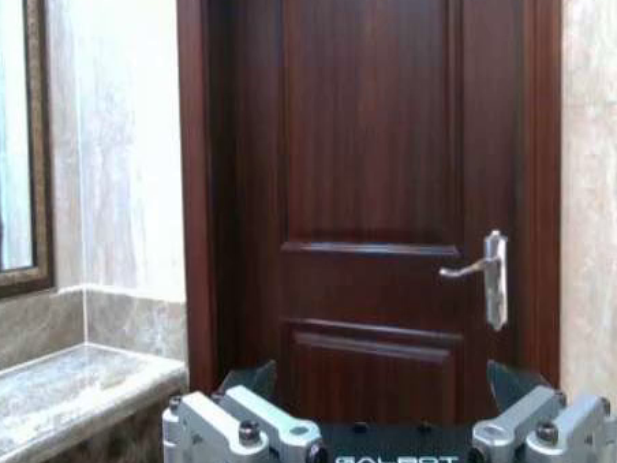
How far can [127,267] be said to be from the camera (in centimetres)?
123.9

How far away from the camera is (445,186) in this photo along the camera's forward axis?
90.1cm

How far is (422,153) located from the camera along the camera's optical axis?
924 mm

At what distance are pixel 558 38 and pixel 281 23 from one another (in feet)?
2.075

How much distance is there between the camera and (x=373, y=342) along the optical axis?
3.301 feet

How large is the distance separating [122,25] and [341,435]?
1284 millimetres

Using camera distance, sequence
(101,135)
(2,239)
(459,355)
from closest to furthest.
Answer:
(459,355) → (101,135) → (2,239)

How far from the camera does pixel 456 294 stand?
0.900 metres

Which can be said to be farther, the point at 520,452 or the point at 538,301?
the point at 538,301

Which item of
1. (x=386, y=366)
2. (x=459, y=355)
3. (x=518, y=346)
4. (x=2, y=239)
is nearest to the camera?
(x=518, y=346)

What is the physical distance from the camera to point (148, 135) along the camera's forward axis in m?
1.193

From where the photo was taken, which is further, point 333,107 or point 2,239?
point 2,239

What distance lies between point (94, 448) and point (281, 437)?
96.8 centimetres

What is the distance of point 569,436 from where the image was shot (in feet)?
0.417

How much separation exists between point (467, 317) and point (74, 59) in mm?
1174

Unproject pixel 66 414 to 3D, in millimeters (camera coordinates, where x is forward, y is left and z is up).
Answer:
(926, 467, -266)

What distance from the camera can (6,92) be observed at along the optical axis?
146.8 cm

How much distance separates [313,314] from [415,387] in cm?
27.4

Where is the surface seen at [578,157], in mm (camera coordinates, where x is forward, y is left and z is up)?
(685, -440, 91)

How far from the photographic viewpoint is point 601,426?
0.143 m

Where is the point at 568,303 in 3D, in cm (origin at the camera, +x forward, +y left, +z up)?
(70.2, -43.3, -9.0)

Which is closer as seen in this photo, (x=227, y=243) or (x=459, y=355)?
(x=459, y=355)

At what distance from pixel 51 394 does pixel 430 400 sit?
80.5cm
